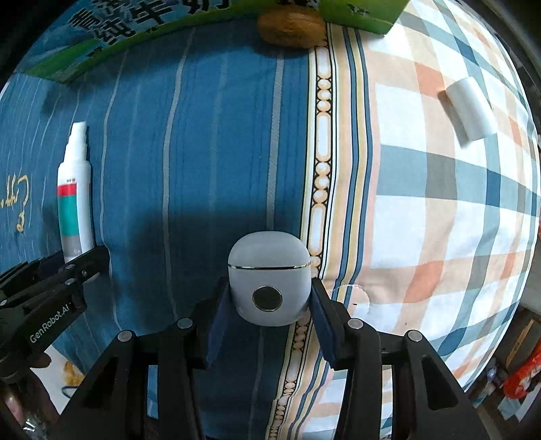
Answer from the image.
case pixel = (268,281)
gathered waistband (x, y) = not in view
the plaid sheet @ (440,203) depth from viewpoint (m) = 0.097
